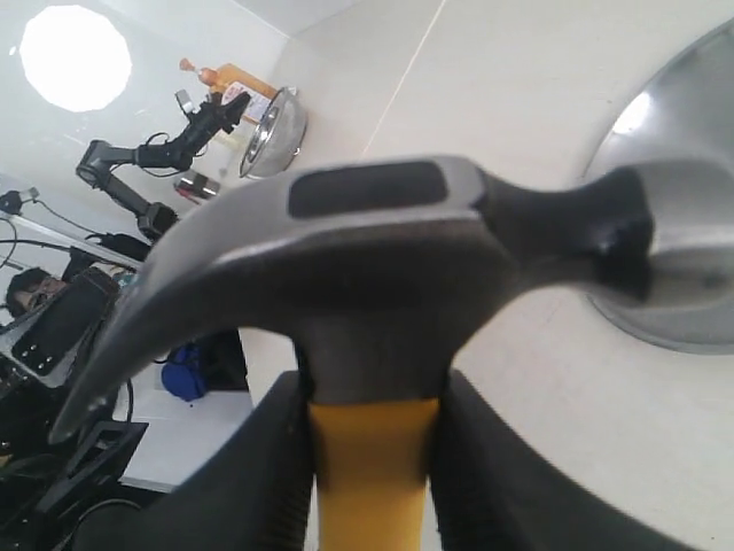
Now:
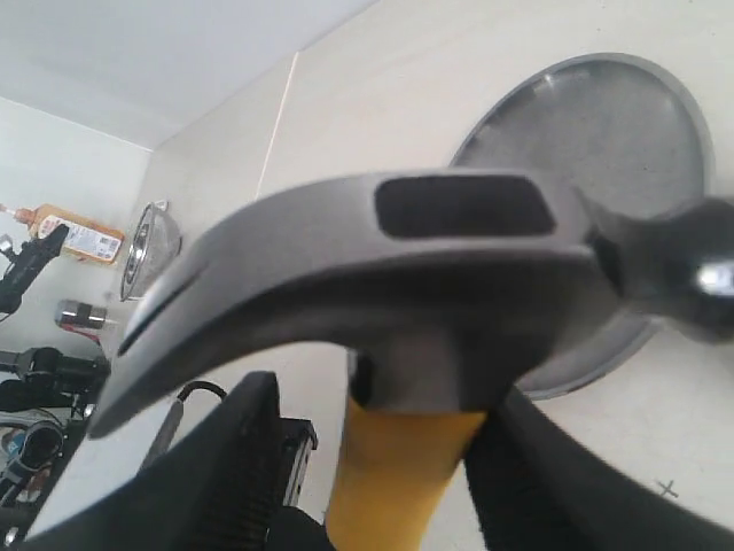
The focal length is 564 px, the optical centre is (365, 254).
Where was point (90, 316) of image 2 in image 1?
[204, 187]
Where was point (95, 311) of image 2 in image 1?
[210, 184]
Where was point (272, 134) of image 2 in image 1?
[422, 35]
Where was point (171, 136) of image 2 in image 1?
[311, 24]
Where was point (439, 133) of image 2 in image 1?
[631, 53]
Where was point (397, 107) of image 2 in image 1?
[582, 18]
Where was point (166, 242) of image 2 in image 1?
[292, 128]
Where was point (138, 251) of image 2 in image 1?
[263, 133]
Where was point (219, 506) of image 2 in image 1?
on the gripper
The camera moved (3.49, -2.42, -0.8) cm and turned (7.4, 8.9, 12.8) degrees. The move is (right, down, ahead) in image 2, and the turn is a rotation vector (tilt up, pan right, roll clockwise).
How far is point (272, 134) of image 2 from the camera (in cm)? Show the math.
Same point in image 1: (422, 35)
Lens distortion: small
Without the rotation = (422, 35) rotated by (-7.4, -8.9, -12.8) degrees = (294, 117)
Disparity in x = 294 - 272 = 22 px
Pixels from centre = 294 - 365 = -71 px
Depth = (focal length * move right - pixels from centre * move ahead) / disparity = (564 * 3.49 - (-71) * (-0.8)) / 22 = (1968.36 - 56.8) / 22 = 1911.56 / 22 = 86.9 cm
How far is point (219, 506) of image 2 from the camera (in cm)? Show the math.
Same point in image 1: it moves with the camera, so can't triangulate
Estimated depth: about 7.7 cm
